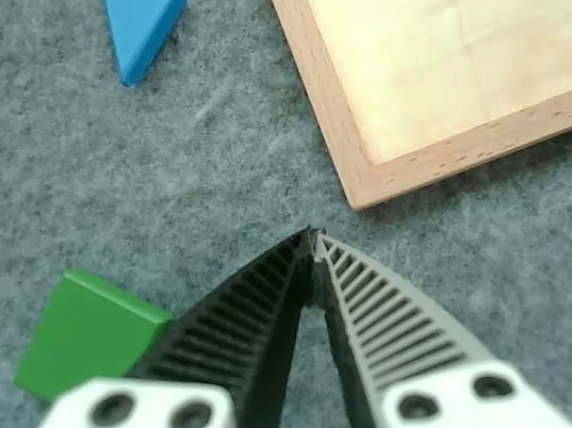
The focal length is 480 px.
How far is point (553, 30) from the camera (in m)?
0.136
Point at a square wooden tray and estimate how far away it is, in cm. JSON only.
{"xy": [455, 42], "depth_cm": 14.0}
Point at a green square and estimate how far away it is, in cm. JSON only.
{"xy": [96, 329], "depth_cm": 13.2}
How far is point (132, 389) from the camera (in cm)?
7.3
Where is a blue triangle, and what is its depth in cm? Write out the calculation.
Pixel: (145, 6)
Edges: (109, 20), (185, 4)
Span in the image = √((185 - 109)² + (20 - 4)²) = 78 px
Physical span ≈ 2.4 cm
Distance = focal length × physical span / span in the image = 480 × 2.4 / 78 = 14.8 cm
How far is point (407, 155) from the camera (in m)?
0.132
